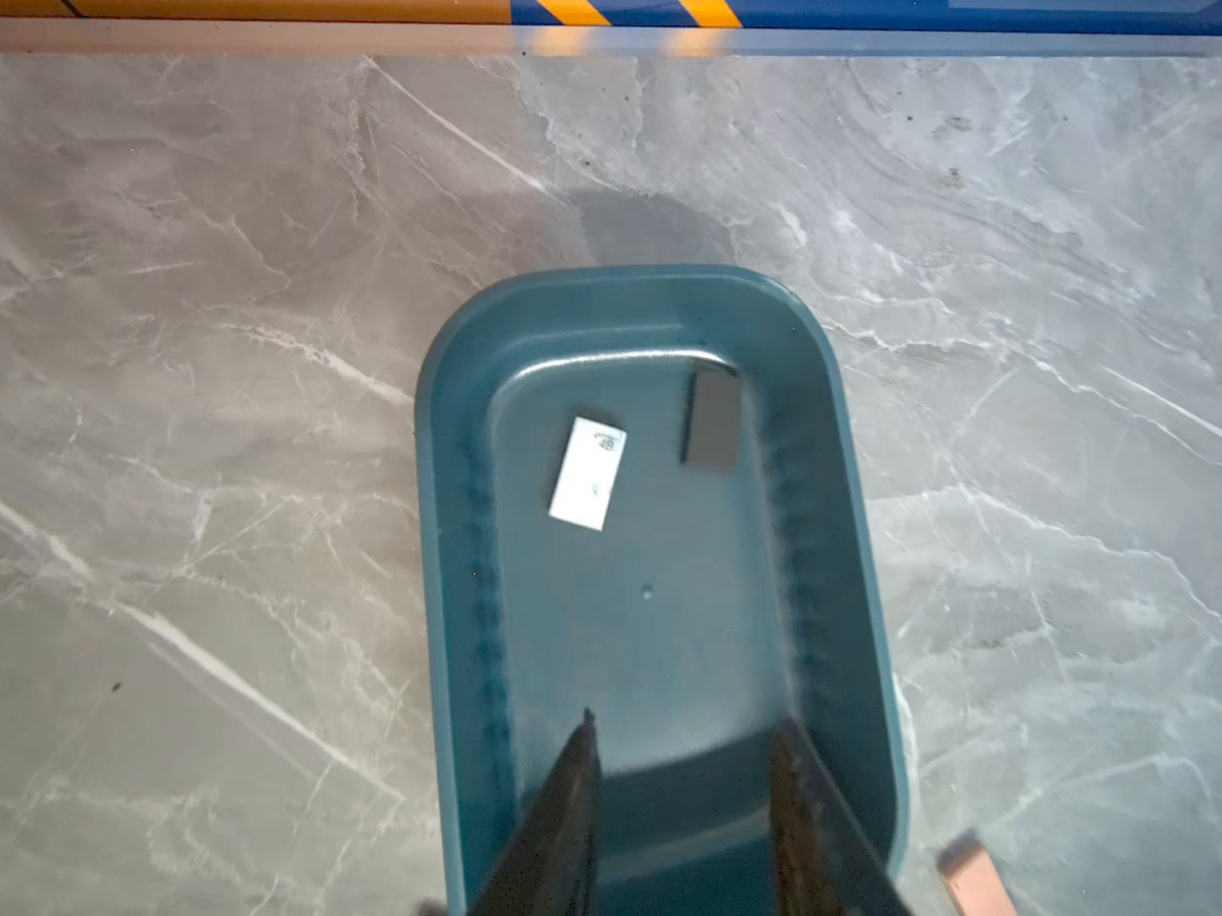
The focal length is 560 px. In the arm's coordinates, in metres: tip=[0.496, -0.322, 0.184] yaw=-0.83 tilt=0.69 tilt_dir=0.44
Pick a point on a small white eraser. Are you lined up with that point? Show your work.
Small white eraser: at (582, 495)
Going straight down, the gripper lands at: (602, 622)
Offset right in the picture ~ -0.011 m
Offset up in the picture ~ 0.053 m
Picture right, in the arm's axes = (cos(yaw), sin(yaw)) = (cos(-0.83), sin(-0.83)) = (0.675, -0.738)
Picture up, in the arm's axes = (-sin(yaw), cos(yaw)) = (0.738, 0.675)
Move = offset right * picture right + offset up * picture up = -0.011 * (0.675, -0.738) + 0.053 * (0.738, 0.675) = (0.032, 0.044) m
New position = tip + move = (0.496, -0.322) + (0.032, 0.044) = (0.528, -0.278) m
Length of the move = sqrt(0.032**2 + 0.044**2) = 0.054 m
Lined up (within 0.02 m)? 0.054 >= 0.02, so no
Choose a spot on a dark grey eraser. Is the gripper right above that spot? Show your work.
Dark grey eraser: at (716, 387)
Going straight down, the gripper lands at: (602, 622)
Offset right in the picture ~ 0.052 m
Offset up in the picture ~ 0.104 m
Picture right, in the arm's axes = (cos(yaw), sin(yaw)) = (cos(-0.83), sin(-0.83)) = (0.675, -0.738)
Picture up, in the arm's axes = (-sin(yaw), cos(yaw)) = (0.738, 0.675)
Move = offset right * picture right + offset up * picture up = 0.052 * (0.675, -0.738) + 0.104 * (0.738, 0.675) = (0.112, 0.032) m
New position = tip + move = (0.496, -0.322) + (0.112, 0.032) = (0.608, -0.290) m
Length of the move = sqrt(0.112**2 + 0.032**2) = 0.116 m
Lined up (within 0.02 m)? 0.116 >= 0.02, so no
